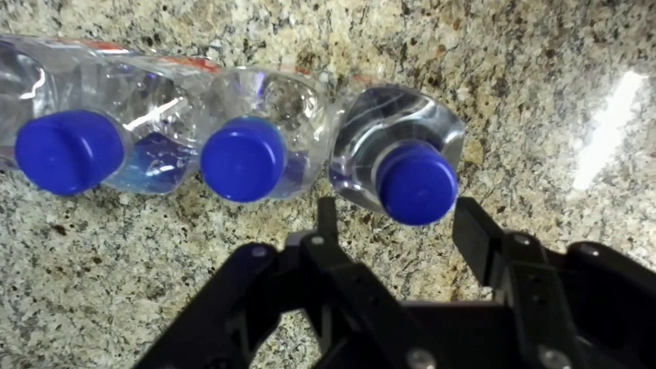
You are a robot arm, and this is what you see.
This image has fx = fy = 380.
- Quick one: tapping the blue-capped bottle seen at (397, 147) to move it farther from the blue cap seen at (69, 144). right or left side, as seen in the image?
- Left
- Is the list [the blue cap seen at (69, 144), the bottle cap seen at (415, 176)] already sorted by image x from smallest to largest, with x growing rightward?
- Yes
